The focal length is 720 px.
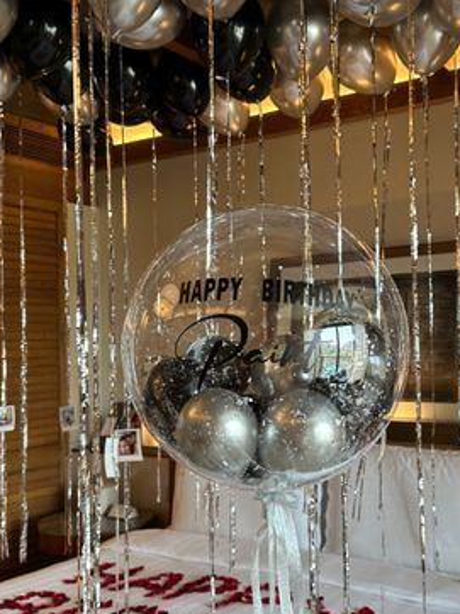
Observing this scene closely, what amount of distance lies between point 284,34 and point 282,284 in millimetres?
1232

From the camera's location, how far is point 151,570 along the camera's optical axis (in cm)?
302

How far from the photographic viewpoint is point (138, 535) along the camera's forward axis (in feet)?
11.3

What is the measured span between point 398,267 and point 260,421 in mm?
2231

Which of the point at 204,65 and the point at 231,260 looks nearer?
the point at 231,260

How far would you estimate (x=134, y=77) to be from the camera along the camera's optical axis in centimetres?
248

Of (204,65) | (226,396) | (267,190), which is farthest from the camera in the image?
(267,190)

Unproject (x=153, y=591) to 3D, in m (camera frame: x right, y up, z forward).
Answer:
(-0.29, -1.07, 2.75)

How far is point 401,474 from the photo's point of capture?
2.88 metres

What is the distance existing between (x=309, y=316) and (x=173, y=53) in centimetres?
162

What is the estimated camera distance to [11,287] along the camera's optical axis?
4006 millimetres

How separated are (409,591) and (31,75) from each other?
2.11 m

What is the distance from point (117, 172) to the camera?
4.46 meters

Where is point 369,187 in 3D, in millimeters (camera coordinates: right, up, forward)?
(658, 565, 3385)

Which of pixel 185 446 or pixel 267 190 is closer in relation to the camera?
pixel 185 446

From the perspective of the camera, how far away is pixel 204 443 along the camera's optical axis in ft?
3.69

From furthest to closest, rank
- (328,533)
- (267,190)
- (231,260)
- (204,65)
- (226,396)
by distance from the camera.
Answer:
(267,190) → (328,533) → (204,65) → (231,260) → (226,396)

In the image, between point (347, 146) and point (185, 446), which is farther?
point (347, 146)

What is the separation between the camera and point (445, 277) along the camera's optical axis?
311cm

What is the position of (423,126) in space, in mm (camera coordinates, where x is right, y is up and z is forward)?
(868, 810, 3201)

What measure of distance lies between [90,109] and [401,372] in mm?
929

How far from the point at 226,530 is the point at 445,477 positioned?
3.34 feet

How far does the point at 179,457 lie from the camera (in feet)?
4.03
